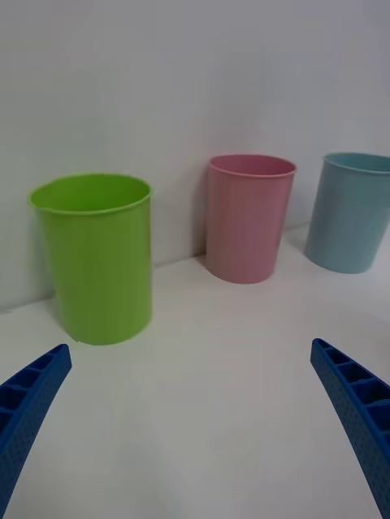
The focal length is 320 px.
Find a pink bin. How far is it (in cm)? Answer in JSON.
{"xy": [244, 223], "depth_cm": 56.5}
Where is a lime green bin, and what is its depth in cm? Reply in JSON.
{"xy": [101, 259], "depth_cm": 40.8}
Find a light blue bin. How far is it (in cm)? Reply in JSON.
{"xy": [350, 215], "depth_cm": 61.8}
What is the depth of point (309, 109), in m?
0.694
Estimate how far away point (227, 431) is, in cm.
36.8
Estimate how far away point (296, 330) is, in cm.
52.2
